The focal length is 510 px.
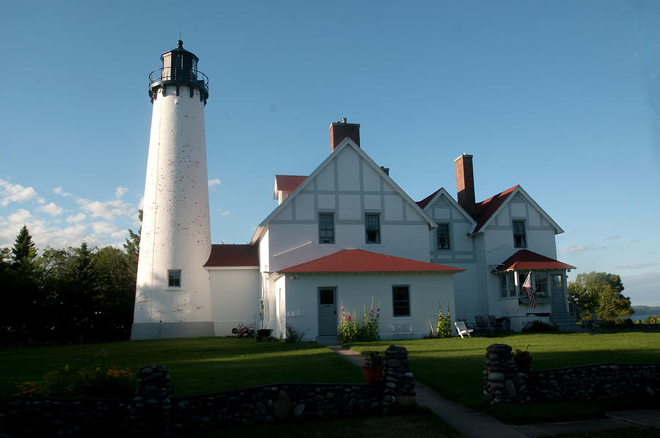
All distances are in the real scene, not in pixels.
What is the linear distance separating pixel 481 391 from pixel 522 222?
2066 centimetres

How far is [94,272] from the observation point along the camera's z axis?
33.2 m

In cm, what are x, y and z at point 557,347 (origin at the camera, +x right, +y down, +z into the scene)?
(734, 414, 1656)

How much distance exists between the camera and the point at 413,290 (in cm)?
2230

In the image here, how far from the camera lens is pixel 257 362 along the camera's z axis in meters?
14.6

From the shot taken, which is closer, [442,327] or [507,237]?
[442,327]

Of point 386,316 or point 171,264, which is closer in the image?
point 386,316

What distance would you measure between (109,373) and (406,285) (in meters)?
14.8

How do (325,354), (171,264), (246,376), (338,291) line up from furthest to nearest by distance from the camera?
(171,264), (338,291), (325,354), (246,376)

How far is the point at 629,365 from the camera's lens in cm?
1013

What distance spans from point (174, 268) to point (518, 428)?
23.1 metres

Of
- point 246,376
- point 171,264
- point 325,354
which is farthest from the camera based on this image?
point 171,264

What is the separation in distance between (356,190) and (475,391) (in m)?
16.2

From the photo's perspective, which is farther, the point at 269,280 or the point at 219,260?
the point at 219,260

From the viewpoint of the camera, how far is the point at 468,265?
96.3 feet

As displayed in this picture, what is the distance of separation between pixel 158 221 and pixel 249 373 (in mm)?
18075

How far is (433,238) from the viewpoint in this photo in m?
29.2

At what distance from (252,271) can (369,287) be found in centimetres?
975

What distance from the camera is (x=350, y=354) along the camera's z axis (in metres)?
16.3

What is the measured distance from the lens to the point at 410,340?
854 inches

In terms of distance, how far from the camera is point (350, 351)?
1730cm

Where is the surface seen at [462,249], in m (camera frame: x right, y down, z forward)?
(7.58, 1.76, 29.42)

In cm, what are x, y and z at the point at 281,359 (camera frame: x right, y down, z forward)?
(-143, 413, 1509)
